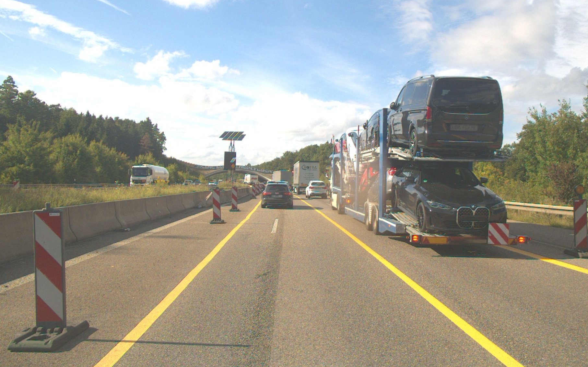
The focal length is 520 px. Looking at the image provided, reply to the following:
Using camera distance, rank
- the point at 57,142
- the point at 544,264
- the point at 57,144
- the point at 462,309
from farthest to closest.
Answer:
the point at 57,142 > the point at 57,144 > the point at 544,264 > the point at 462,309

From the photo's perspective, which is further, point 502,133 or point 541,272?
point 502,133

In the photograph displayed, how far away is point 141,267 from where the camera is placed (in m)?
9.26

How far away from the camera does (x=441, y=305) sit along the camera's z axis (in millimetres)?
6609

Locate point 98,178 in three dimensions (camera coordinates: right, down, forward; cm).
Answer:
(-2820, -67, 7586)

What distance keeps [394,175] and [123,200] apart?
9.00 meters

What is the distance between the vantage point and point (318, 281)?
8.13 metres

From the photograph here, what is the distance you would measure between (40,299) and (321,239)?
31.0ft

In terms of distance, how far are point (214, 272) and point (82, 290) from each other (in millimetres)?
3879

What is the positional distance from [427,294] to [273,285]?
2210 millimetres

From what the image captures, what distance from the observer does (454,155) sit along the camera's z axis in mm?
12124

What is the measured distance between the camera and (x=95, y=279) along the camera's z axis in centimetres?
509

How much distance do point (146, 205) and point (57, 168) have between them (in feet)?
166

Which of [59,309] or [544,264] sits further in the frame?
[544,264]

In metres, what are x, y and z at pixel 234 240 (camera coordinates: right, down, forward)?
(-1.53, 1.41, 13.59)

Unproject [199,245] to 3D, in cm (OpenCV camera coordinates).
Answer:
(-227, 141, 1258)

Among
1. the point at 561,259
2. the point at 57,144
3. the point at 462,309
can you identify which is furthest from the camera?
the point at 57,144

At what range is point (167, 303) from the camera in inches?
259

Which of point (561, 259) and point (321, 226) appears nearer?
point (561, 259)

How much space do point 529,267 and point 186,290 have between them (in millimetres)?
6453

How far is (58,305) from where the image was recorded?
5078 mm

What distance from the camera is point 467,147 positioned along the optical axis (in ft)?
37.8

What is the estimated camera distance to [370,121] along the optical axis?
17898mm
